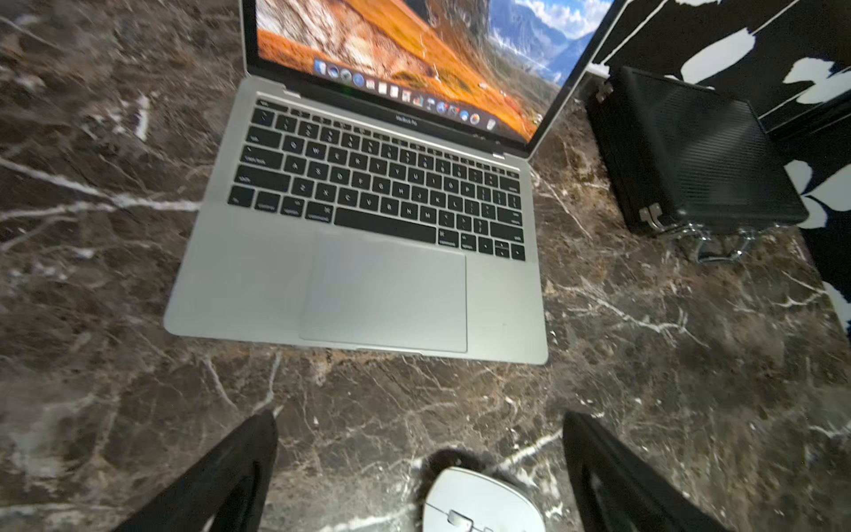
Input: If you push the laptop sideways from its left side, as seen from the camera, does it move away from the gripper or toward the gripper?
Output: Toward the gripper
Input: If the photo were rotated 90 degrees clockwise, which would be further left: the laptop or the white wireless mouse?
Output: The white wireless mouse
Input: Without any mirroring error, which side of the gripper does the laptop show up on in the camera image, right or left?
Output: Left
